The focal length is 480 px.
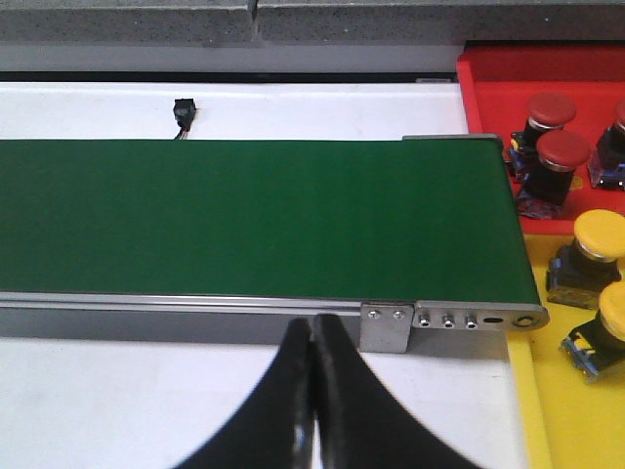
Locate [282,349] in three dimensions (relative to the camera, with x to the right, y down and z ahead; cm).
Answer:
(-0.7, 2.5, 9.6)

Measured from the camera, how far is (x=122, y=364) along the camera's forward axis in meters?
0.357

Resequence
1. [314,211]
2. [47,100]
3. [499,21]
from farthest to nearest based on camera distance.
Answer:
[47,100] > [499,21] > [314,211]

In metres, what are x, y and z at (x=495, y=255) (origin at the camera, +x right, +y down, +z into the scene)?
(0.117, 0.020, 0.313)

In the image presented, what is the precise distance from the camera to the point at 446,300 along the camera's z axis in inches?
11.61

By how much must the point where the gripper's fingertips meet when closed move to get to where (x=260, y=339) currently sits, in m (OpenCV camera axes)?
(-0.042, 0.053, 0.235)

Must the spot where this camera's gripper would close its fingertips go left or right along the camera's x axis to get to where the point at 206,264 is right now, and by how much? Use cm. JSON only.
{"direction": "left", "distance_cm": 7.4}

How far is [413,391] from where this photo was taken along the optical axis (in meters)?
0.332

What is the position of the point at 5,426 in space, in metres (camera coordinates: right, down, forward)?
(-0.215, 0.140, 0.333)

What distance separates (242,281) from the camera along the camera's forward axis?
12.31 inches

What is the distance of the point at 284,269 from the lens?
31.7 centimetres

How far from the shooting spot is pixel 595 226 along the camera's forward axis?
0.311 m

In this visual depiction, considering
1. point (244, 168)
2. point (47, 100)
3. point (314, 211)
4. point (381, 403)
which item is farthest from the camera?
point (47, 100)

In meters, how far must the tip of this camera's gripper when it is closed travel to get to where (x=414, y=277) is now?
0.199

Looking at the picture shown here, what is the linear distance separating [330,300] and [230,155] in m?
0.153

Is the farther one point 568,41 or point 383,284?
point 568,41

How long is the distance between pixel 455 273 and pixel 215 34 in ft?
1.186

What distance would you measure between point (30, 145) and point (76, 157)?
0.048m

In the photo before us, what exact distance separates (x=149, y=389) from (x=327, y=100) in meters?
0.343

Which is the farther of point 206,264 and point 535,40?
point 535,40

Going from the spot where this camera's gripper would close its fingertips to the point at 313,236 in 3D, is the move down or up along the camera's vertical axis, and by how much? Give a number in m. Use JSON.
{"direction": "up", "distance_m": 0.023}

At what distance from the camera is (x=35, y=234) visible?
34.5cm

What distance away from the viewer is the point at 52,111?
546 millimetres

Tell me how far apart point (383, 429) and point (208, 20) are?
1.639 ft

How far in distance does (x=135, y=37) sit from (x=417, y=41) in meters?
0.300

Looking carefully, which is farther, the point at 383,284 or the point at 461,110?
the point at 461,110

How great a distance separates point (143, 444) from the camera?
0.322m
